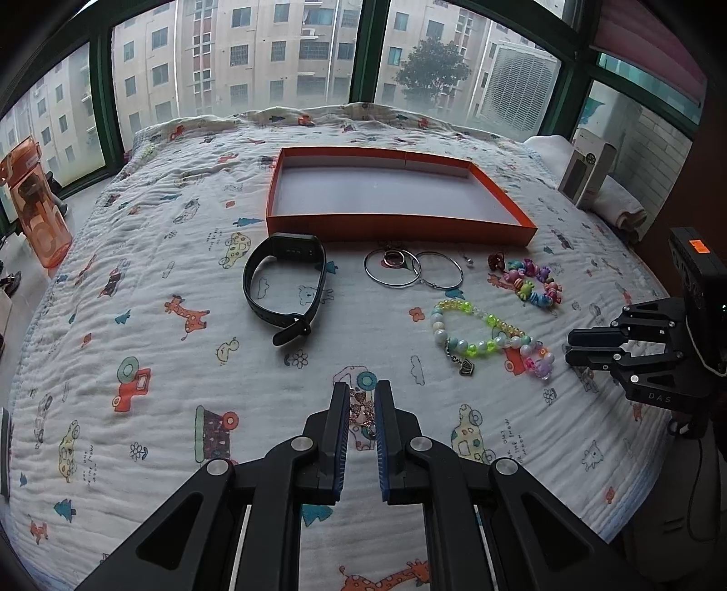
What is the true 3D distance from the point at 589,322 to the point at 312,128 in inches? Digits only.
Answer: 23
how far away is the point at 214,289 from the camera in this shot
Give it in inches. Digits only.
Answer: 8
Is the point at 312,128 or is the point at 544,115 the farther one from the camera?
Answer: point at 544,115
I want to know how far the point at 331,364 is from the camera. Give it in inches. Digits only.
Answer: 7
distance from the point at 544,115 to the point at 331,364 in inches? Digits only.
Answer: 39
